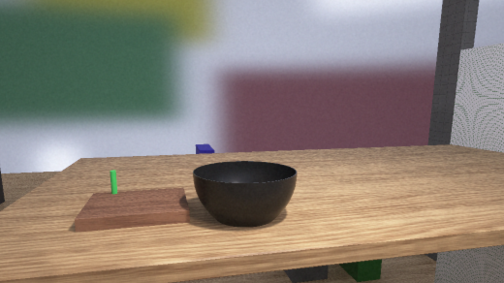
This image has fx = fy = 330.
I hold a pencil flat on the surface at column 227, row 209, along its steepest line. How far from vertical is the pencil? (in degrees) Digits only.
26

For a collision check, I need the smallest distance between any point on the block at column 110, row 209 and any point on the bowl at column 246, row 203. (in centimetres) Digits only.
2.3

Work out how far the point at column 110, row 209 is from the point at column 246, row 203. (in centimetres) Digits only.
23.7

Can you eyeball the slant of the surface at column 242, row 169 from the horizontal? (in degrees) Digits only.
83

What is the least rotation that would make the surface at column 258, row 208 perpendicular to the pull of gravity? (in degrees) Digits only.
66

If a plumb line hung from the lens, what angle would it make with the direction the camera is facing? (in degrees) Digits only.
83

